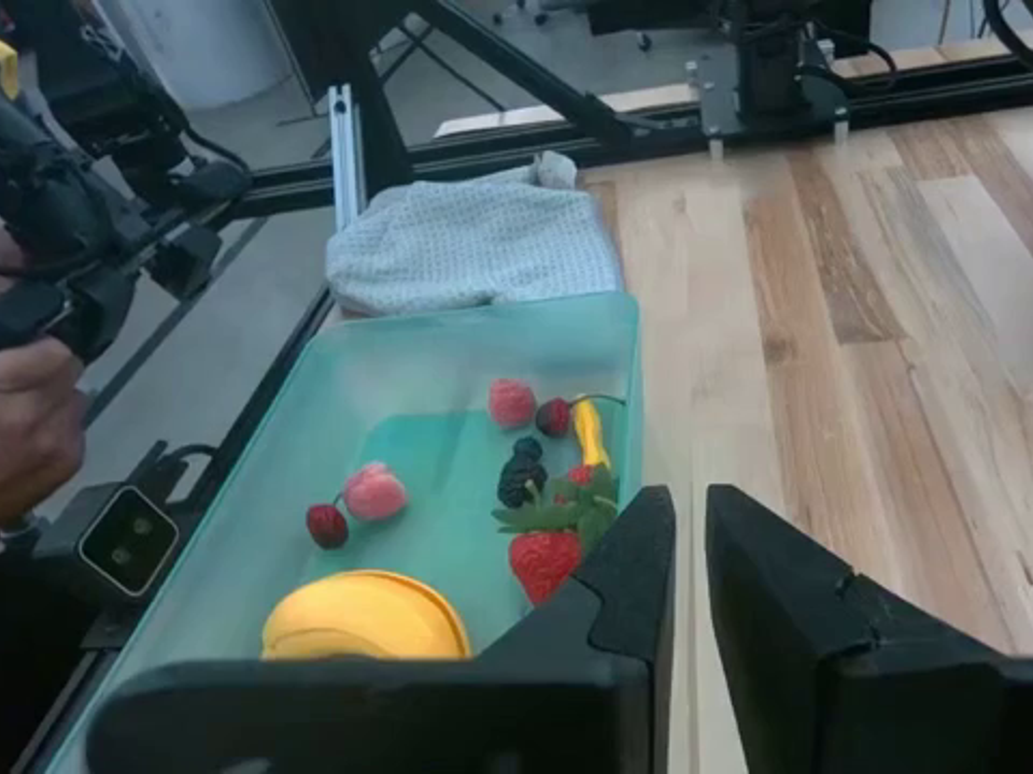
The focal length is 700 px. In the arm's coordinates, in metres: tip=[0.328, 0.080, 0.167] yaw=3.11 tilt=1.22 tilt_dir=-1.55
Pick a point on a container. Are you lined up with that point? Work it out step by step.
Container: at (388, 385)
Going straight down, the gripper lands: below the picture
Error right in the picture ≈ -0.176 m
Error up in the picture ≈ 0.249 m
Picture right, in the arm's axes = (cos(yaw), sin(yaw)) = (cos(3.11), sin(3.11)) = (-1.000, 0.032)
Picture up, in the arm's axes = (-sin(yaw), cos(yaw)) = (-0.032, -1.000)
Move = error right × picture right + error up × picture up = -0.176 × (-1.000, 0.032) + 0.249 × (-0.032, -1.000) = (0.168, -0.255) m
Target = tip + move = (0.328, 0.080) + (0.168, -0.255) = (0.496, -0.175) m
Length of the move = √(0.168² + (-0.255)²) = 0.305 m
Lined up (within 0.02 m)? 0.305 ≥ 0.02, so no
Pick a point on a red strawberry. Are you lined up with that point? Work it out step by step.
Red strawberry: at (545, 551)
Going straight down, the gripper lands: below the picture
Error right in the picture ≈ -0.056 m
Error up in the picture ≈ 0.083 m
Picture right, in the arm's axes = (cos(yaw), sin(yaw)) = (cos(3.11), sin(3.11)) = (-1.000, 0.032)
Picture up, in the arm's axes = (-sin(yaw), cos(yaw)) = (-0.032, -1.000)
Move = error right × picture right + error up × picture up = -0.056 × (-1.000, 0.032) + 0.083 × (-0.032, -1.000) = (0.053, -0.085) m
Target = tip + move = (0.328, 0.080) + (0.053, -0.085) = (0.381, -0.005) m
Length of the move = √(0.053² + (-0.085)²) = 0.100 m
Lined up (within 0.02 m)? 0.100 ≥ 0.02, so no
